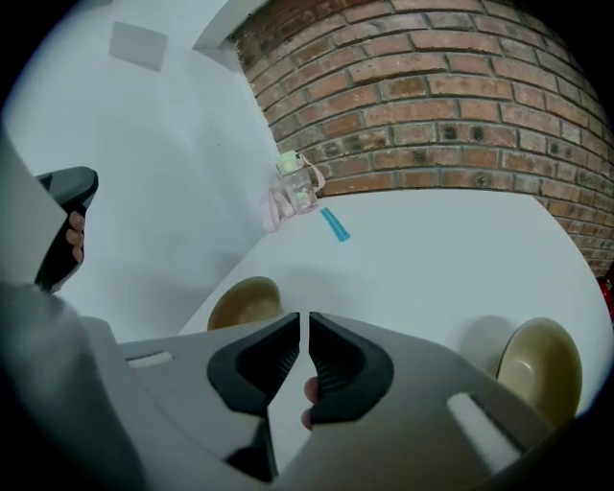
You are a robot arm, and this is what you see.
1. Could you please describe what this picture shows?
A wide-angle view past a gripper's black-tipped jaws shows two bowls, a clear bottle with a strap and a small blue item on a white surface, with another gripper held at the left.
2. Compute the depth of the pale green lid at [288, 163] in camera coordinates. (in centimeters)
35.4
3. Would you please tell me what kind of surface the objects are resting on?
They are resting on a smooth white tabletop.
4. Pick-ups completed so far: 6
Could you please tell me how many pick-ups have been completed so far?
So far, 6 pick-ups have been completed.
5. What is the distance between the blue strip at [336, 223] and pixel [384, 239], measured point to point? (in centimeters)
11.8
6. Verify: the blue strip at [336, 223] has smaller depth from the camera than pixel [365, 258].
no
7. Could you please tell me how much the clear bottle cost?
Sorry, the photo can't show that.
